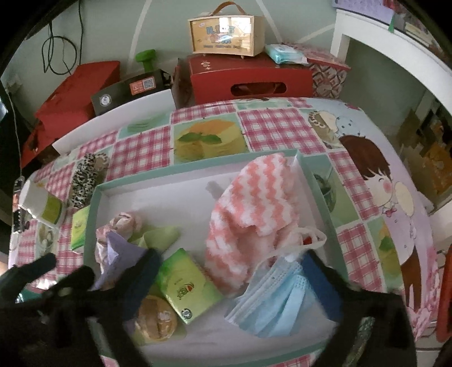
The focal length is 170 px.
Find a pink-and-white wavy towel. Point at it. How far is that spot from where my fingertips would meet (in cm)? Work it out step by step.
Where the fingertips would meet: pixel (230, 246), depth ≈ 12.9 cm
Pink-and-white wavy towel: pixel (254, 209), depth ≈ 14.3 cm
Forward = object depth − fingertip depth = 14.3 − 12.9 = 1.4 cm
Right of the fingertips ≈ 2.0 cm
Down from the fingertips ≈ -2.8 cm
Straight-line distance = √(forward² + right² + down²) = √(1.4² + 2.0² + (-2.8)²) = 3.7 cm
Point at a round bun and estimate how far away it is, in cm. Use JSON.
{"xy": [155, 316], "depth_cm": 13.2}
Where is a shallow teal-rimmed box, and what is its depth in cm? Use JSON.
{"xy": [198, 167], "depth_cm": 21.2}
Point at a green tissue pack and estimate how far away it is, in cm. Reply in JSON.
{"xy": [189, 285], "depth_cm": 14.1}
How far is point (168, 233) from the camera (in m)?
0.184
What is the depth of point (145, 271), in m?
0.085
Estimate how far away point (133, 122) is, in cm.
30.2
